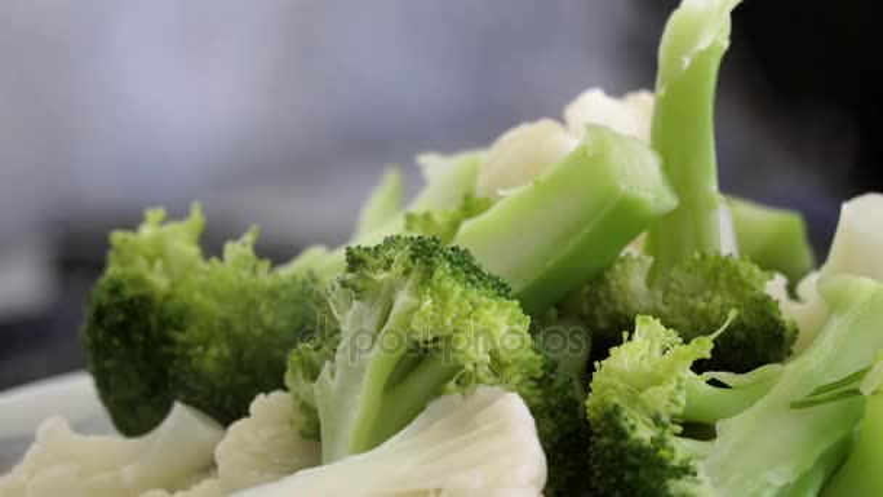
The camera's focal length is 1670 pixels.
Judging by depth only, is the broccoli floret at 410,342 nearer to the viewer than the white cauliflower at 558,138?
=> yep
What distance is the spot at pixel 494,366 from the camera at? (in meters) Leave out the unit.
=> 0.272
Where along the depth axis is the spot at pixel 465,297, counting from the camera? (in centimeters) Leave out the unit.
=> 27.1
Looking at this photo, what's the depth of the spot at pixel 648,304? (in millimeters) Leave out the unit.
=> 305
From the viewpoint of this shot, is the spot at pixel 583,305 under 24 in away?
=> yep
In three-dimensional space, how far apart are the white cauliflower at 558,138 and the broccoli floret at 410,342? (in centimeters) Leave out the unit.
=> 8.6
